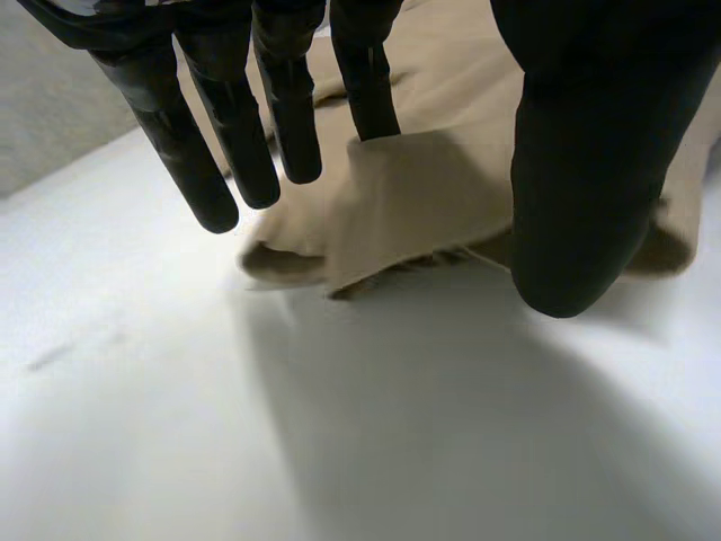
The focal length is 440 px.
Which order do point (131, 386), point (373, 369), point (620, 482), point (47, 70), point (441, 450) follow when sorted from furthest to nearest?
point (47, 70) → point (131, 386) → point (373, 369) → point (441, 450) → point (620, 482)

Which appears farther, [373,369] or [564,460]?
[373,369]

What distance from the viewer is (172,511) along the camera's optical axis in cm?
14.2

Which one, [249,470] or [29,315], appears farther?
[29,315]

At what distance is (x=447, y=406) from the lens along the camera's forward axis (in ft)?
0.439

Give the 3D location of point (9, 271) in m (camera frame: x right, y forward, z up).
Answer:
(-0.311, 0.387, 0.003)

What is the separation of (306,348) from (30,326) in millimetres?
219

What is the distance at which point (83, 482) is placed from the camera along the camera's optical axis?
0.539 feet

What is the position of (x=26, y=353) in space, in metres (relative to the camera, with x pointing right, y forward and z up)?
(-0.195, 0.255, -0.046)

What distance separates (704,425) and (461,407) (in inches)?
2.35

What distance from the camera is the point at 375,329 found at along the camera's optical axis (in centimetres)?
16.7

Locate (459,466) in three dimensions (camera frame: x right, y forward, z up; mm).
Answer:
(26, 120, -52)

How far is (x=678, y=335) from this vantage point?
126mm

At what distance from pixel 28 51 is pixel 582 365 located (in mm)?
799

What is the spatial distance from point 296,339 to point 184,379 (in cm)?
5.3

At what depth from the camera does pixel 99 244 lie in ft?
1.147

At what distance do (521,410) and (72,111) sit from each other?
0.784 meters

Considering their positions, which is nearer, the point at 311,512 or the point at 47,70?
the point at 311,512

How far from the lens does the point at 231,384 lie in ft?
0.571

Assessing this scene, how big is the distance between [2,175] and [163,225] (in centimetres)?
54.9

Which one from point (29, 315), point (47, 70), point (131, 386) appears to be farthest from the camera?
point (47, 70)

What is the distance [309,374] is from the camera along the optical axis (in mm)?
163

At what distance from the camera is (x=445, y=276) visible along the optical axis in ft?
0.570
